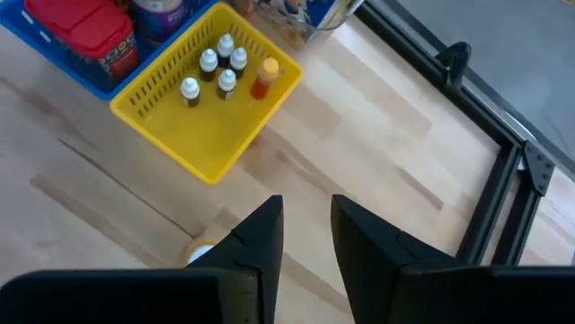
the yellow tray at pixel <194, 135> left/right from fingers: Left 4.3 in.
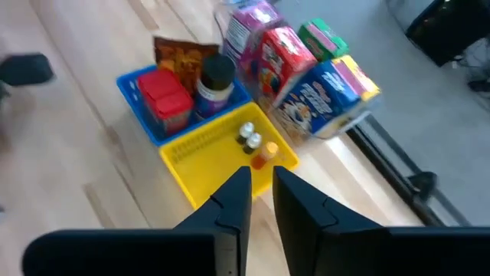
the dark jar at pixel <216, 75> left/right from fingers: Left 1.7 in.
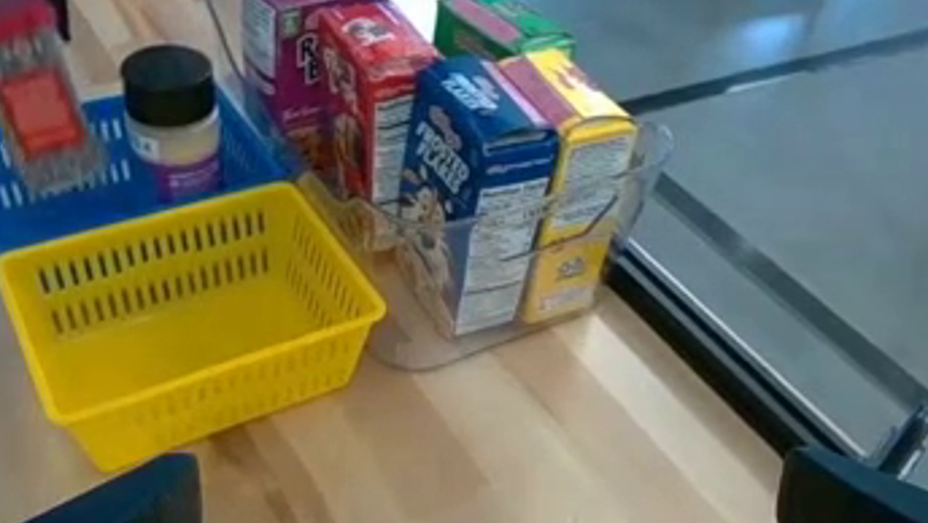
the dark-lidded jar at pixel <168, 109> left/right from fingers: Left 5.3 in.
